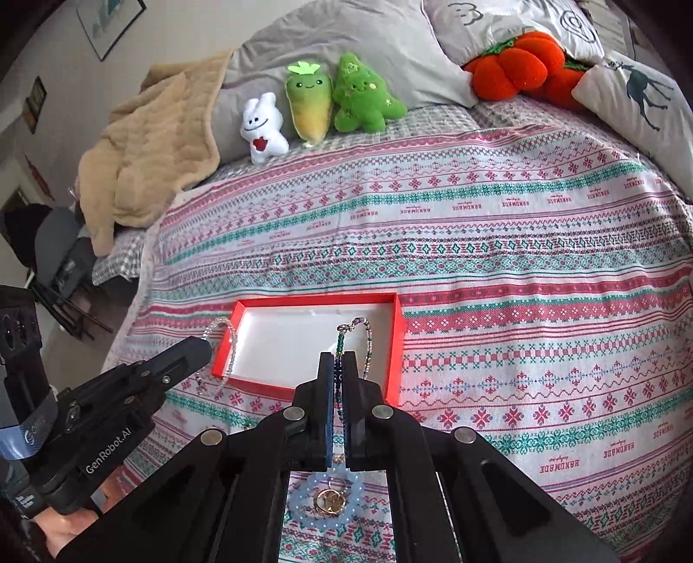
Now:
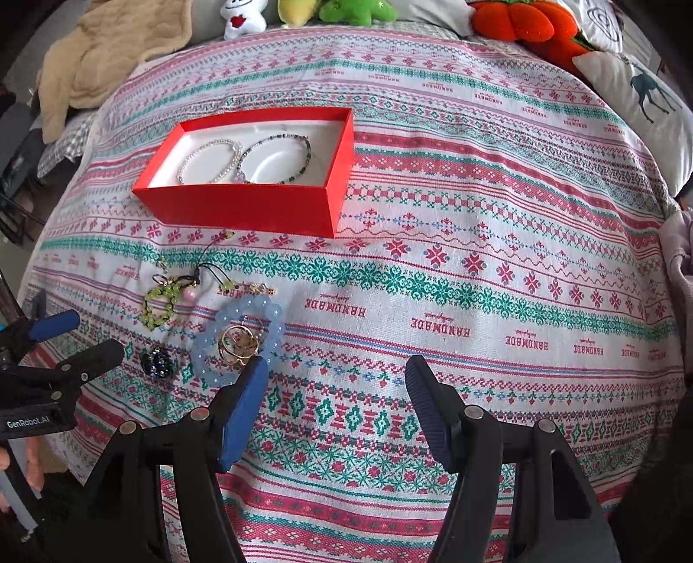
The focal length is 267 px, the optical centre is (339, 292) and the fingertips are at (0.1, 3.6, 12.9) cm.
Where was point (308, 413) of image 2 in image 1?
[385, 544]
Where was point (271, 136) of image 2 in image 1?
[331, 327]
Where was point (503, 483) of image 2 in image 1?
out of view
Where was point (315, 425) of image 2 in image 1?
[390, 551]
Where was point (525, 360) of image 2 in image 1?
[557, 480]
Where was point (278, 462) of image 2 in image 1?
out of view
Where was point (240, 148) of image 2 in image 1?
[303, 336]
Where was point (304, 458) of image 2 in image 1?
out of view
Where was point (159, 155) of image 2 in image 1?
[229, 334]
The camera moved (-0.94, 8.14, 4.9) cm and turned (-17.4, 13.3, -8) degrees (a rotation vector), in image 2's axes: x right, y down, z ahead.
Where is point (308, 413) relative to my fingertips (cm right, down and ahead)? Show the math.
In image 1: (385, 544)
Lens distortion: too large to triangulate
Estimated depth: about 15.1 cm
Right of the camera: about -1.9 cm
Down from the camera: about 7.4 cm
From the fingertips = (right, down, depth) - fingertips = (-1.9, 7.4, 15.1) - (0.1, 3.6, 12.9) = (-2.0, 3.8, 2.2) cm
If I closed now, would that point be between the fingertips? no
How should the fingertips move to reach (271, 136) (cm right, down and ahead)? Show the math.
In image 1: (331, 327)
Lens distortion: too large to triangulate
Estimated depth: about 19.8 cm
Right of the camera: about -5.8 cm
Down from the camera: about -13.5 cm
From the fingertips = (right, down, depth) - fingertips = (-5.8, -13.5, 19.8) - (0.1, 3.6, 12.9) = (-5.9, -17.1, 6.9) cm
If I closed now, would that point be between the fingertips? no
